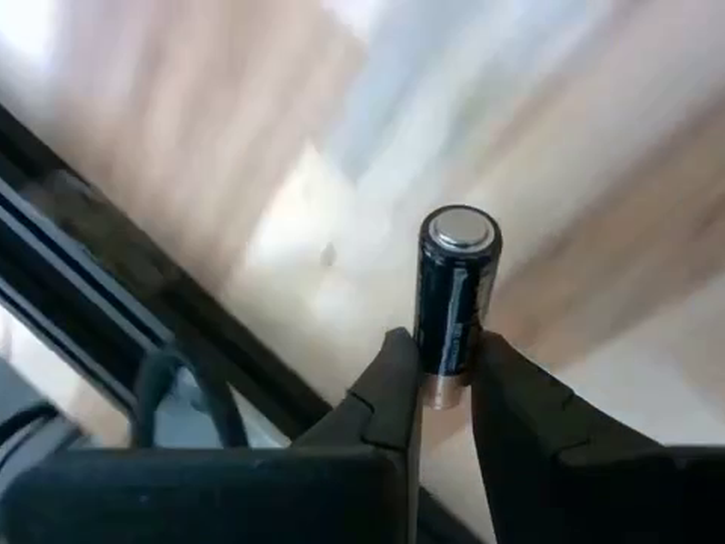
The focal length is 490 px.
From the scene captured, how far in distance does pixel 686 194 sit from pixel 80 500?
0.318ft

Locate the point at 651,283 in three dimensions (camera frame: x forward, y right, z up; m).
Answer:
(0.095, 0.059, -0.002)

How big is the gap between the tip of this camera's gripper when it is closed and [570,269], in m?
0.034

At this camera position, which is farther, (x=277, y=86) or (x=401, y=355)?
(x=277, y=86)

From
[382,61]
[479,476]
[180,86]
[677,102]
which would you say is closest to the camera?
[677,102]

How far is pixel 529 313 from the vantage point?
0.371 feet

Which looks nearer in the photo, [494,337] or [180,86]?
[494,337]

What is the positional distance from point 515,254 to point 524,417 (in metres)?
0.049

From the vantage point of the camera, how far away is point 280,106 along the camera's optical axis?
4.62 inches

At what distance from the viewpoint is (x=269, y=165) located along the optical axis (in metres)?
0.129

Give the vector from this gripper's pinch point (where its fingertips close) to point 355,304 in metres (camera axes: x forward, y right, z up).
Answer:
(0.032, -0.020, 0.011)

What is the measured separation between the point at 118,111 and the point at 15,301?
94 mm

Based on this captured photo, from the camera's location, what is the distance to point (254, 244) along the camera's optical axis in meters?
0.148

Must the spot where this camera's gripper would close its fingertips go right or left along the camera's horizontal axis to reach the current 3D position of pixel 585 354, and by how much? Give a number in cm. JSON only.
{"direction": "right", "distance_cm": 3.5}

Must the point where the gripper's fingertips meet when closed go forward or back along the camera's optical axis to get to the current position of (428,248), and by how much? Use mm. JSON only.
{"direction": "back", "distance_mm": 33}

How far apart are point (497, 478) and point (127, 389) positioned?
151 millimetres

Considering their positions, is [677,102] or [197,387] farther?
[197,387]

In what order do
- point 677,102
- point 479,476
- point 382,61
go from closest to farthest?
point 677,102 → point 382,61 → point 479,476

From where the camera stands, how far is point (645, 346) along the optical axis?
103 mm

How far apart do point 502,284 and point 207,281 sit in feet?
0.332

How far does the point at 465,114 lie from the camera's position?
3.79 inches

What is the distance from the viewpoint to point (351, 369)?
0.157 meters

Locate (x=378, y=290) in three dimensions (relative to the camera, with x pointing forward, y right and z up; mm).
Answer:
(133, 5, -5)

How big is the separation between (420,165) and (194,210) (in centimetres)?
7.9

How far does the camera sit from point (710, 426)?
10.5 centimetres

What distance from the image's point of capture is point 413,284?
126 millimetres

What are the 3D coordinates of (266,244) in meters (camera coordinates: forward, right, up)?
(0.145, -0.028, 0.008)
